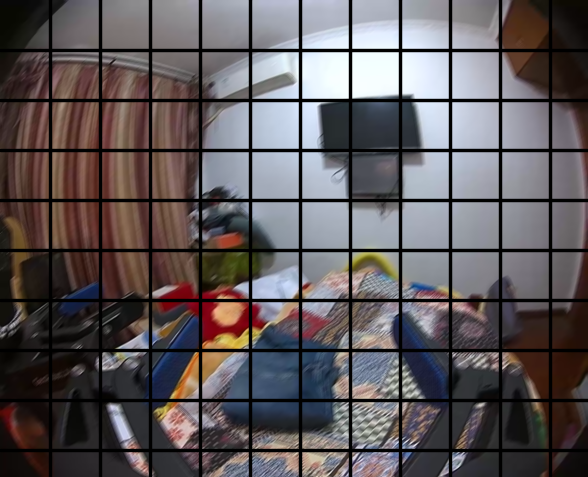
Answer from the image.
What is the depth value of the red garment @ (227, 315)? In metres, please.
0.78m

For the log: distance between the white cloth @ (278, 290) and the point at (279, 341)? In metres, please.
0.62m

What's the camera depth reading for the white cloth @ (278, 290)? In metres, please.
1.16m

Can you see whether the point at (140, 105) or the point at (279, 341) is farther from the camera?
the point at (140, 105)

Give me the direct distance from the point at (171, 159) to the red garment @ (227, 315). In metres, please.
1.65m

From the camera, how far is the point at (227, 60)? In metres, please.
1.67m

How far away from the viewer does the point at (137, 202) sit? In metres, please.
1.48m

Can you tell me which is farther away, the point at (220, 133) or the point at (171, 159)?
the point at (220, 133)

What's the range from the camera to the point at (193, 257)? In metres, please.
1.84m

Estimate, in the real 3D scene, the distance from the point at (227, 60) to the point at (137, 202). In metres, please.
1.69m

